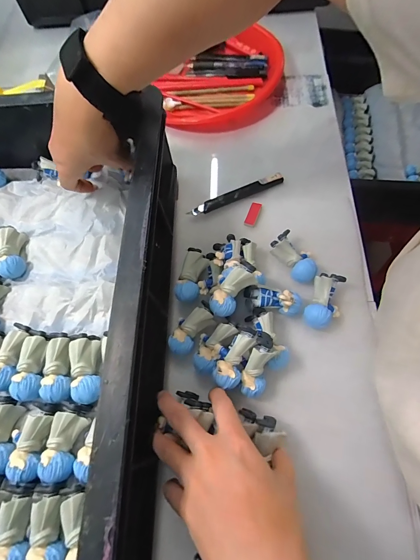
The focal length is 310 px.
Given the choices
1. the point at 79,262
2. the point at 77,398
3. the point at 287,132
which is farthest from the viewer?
the point at 287,132

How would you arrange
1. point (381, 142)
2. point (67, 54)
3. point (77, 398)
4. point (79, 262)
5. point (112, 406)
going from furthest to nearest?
1. point (381, 142)
2. point (79, 262)
3. point (77, 398)
4. point (67, 54)
5. point (112, 406)

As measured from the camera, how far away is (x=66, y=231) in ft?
1.213

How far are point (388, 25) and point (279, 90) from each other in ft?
1.151

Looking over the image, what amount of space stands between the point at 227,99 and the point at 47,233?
341 millimetres

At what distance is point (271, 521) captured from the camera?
0.599ft

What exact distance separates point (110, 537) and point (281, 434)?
0.155m

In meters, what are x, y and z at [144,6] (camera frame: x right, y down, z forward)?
(-0.043, -0.180, 0.202)

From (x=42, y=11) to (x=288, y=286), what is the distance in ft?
2.276

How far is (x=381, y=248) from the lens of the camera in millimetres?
879

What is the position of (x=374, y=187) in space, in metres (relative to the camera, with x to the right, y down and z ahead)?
(0.313, -0.177, 0.586)

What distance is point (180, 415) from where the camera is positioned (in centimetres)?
24.6

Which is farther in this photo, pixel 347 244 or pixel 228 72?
pixel 228 72

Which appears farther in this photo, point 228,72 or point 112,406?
point 228,72

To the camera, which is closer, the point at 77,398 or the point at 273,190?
the point at 77,398

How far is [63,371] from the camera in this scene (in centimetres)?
28.8

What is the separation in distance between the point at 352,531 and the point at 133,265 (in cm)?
29.9

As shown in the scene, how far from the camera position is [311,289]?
1.166 ft

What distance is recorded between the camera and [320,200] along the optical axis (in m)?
0.414

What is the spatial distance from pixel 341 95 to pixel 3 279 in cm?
84.2

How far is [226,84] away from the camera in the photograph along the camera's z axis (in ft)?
1.621

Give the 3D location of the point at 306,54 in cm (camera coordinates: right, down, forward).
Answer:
(16.1, -37.5, 50.9)

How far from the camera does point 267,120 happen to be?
467mm
